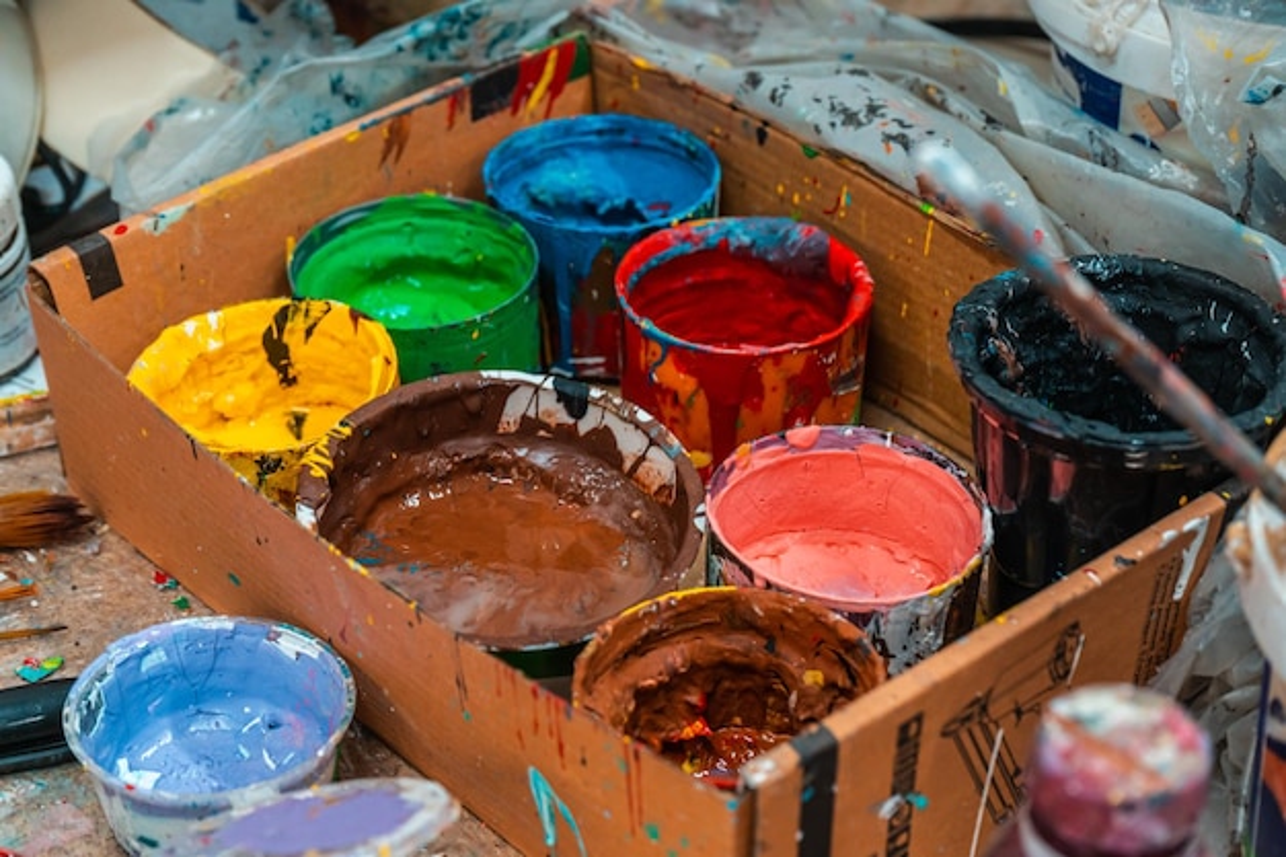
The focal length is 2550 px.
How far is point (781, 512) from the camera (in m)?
0.99
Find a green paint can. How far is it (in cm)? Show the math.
Position in the image: (430, 280)
Edge pixels: (305, 235), (539, 321)
Span in the image = √((539 − 305)² + (321 − 235)²) = 249 px
Physical span ≈ 10.9 cm
Depth = focal length × physical span ÷ span in the image = 2550 × 10.9 ÷ 249 = 111.6 cm
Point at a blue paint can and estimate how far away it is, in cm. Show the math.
Position in the image: (596, 216)
Edge pixels: (553, 370), (625, 116)
Span in the image = √((625 − 553)² + (370 − 116)²) = 264 px
Physical span ≈ 11.9 cm
Depth = focal length × physical span ÷ span in the image = 2550 × 11.9 ÷ 264 = 114.9 cm
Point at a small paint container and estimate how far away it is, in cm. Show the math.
Position in the image: (510, 508)
Edge pixels: (305, 475), (699, 537)
Span in the image = √((699 − 305)² + (537 − 475)²) = 399 px
Physical span ≈ 15.3 cm
Depth = focal length × physical span ÷ span in the image = 2550 × 15.3 ÷ 399 = 97.8 cm
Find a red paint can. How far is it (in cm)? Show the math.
Position in the image: (742, 329)
Edge pixels: (625, 344), (870, 317)
Span in the image = √((870 − 625)² + (344 − 317)²) = 246 px
Physical span ≈ 10.3 cm
Depth = focal length × physical span ÷ span in the image = 2550 × 10.3 ÷ 246 = 106.8 cm
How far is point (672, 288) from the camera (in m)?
1.09
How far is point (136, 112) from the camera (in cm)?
118.0
